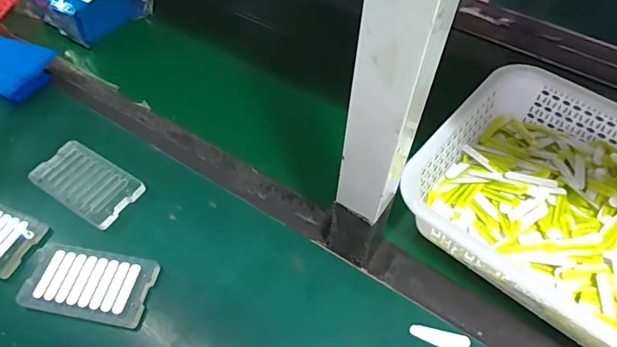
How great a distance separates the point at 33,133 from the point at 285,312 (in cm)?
39.9

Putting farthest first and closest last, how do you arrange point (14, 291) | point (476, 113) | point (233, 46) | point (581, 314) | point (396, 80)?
point (233, 46), point (476, 113), point (14, 291), point (581, 314), point (396, 80)

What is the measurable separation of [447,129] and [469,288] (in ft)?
0.544

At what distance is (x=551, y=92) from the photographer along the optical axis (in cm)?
52.9

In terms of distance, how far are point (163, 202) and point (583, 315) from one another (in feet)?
1.435

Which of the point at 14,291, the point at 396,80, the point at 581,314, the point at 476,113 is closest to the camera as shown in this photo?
the point at 396,80

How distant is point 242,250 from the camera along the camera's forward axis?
1.510ft

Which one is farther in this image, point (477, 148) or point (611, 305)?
point (477, 148)

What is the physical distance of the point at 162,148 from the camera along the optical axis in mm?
552

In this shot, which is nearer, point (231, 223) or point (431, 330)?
point (431, 330)

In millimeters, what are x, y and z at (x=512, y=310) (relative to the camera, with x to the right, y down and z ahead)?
(197, 133, 427)

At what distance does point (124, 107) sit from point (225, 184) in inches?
7.80

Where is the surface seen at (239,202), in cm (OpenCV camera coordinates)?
(-7.9, 3.3, 50.2)

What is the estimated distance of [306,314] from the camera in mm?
431

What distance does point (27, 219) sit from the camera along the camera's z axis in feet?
1.585

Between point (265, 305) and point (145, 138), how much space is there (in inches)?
10.72

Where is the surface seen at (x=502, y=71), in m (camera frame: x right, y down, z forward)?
(0.223, -0.117, 0.516)

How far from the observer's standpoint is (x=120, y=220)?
1.625 feet

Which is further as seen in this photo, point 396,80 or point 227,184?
point 227,184

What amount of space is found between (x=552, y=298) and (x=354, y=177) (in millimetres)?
220

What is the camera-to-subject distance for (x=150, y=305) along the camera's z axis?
17.36 inches

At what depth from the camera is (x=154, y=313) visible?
17.14 inches

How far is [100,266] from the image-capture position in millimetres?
447
